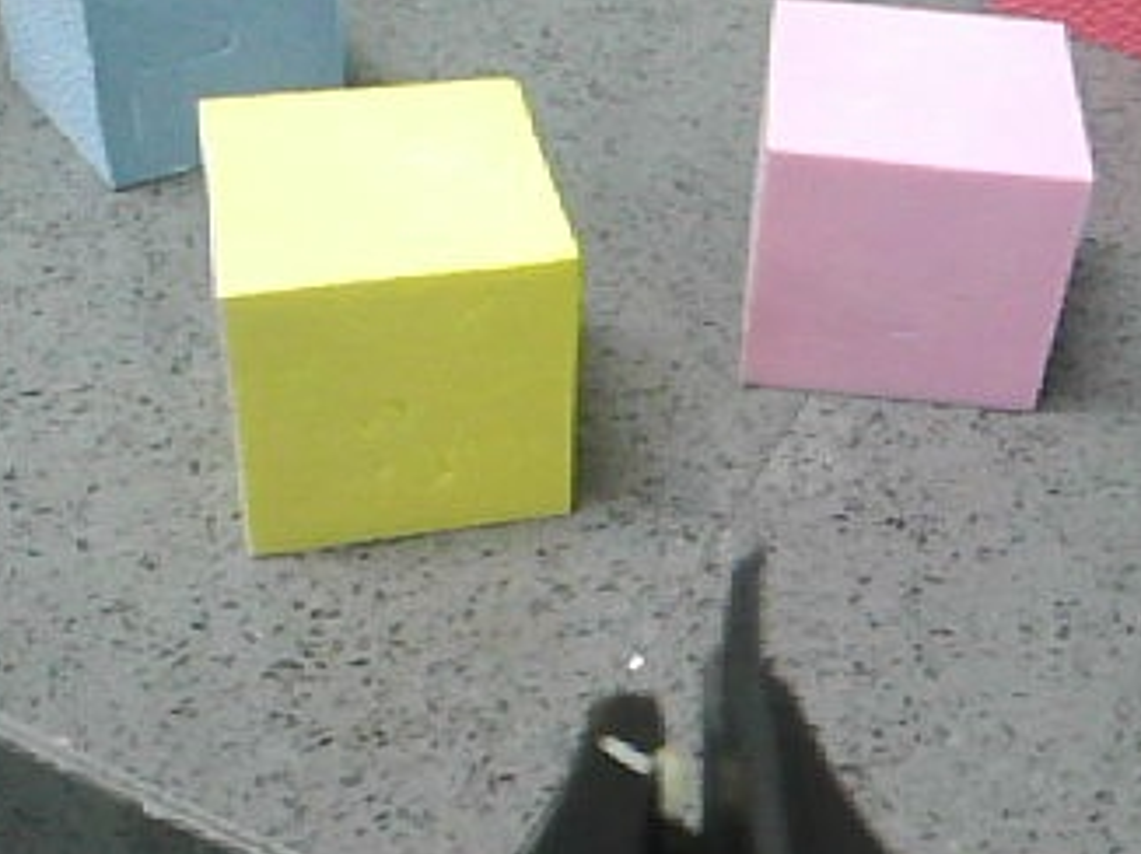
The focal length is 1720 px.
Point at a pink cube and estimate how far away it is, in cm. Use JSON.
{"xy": [929, 176], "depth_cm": 32.6}
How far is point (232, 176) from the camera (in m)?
0.302
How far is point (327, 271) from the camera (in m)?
0.284
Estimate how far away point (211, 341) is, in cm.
36.3
